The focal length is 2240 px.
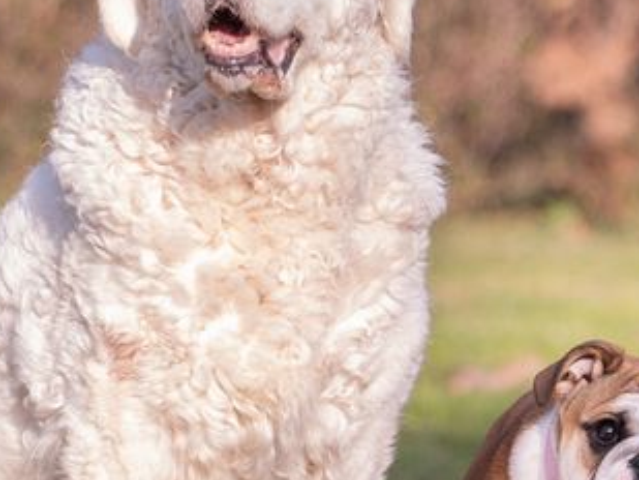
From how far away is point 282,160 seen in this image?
172 inches

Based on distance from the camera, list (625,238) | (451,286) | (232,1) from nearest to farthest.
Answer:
(232,1)
(451,286)
(625,238)

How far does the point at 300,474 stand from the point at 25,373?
568mm

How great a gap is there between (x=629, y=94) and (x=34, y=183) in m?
11.9

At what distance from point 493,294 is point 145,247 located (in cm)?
833

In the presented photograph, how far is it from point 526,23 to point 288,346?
12.3 metres

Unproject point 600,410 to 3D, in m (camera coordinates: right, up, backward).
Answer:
(0.59, -0.36, -4.66)

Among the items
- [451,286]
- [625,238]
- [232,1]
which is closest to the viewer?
[232,1]

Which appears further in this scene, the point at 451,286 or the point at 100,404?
the point at 451,286

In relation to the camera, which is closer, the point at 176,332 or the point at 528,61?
the point at 176,332

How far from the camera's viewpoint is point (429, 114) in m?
16.3

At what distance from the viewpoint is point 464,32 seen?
1647 cm

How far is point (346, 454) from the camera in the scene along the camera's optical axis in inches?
173

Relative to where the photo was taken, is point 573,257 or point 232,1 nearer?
point 232,1

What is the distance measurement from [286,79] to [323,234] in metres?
0.31

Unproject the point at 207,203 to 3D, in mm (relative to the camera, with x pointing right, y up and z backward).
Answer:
(-215, 69, -4337)

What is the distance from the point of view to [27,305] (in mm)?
4394

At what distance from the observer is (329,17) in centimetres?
436

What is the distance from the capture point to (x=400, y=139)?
4534 mm

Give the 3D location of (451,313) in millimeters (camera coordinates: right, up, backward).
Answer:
(703, -390, -11904)

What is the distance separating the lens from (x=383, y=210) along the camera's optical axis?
4.45m

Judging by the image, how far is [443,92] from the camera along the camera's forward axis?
16470 mm

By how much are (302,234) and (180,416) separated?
1.42 feet
